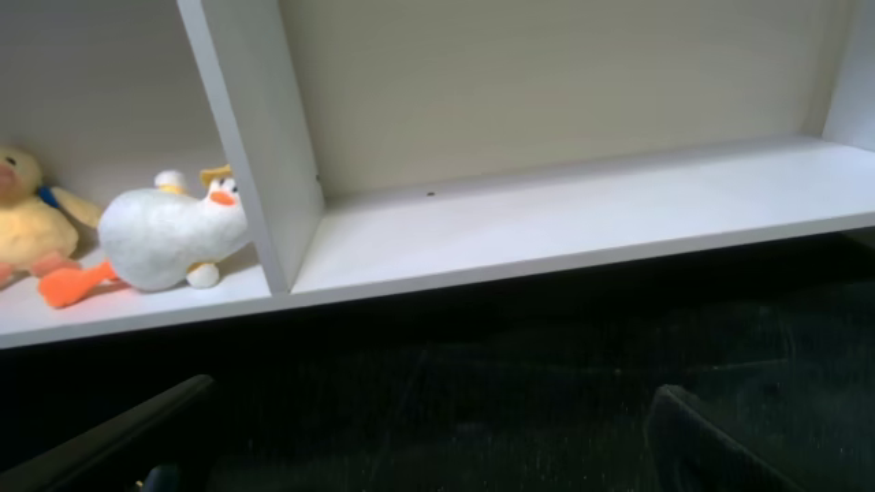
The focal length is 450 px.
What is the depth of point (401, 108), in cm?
44.2
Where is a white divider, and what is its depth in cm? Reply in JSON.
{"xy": [235, 29], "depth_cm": 28.5}
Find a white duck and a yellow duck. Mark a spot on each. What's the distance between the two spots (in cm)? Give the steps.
White duck: pixel (171, 233), depth ~ 31.4 cm
Yellow duck: pixel (37, 233), depth ~ 37.7 cm
Difference in the image plane ~ 15.2 cm
Depth difference = 37.7 - 31.4 = 6.3 cm
Straight-line distance = sqrt(difference in the image plane**2 + depth difference**2) = sqrt(15.2**2 + 6.3**2) = 16.5 cm
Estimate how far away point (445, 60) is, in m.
0.42
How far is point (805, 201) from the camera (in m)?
0.35
